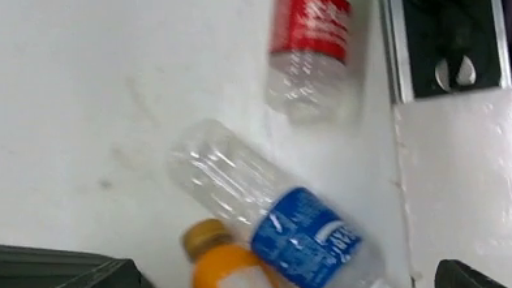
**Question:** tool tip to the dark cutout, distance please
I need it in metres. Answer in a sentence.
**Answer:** That's about 0.335 m.

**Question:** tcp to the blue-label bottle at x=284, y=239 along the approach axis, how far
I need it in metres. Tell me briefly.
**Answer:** About 0.136 m, forward only.

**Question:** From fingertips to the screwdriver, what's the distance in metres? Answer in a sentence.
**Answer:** This photo doesn't show any screwdriver.

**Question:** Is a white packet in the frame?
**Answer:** nope

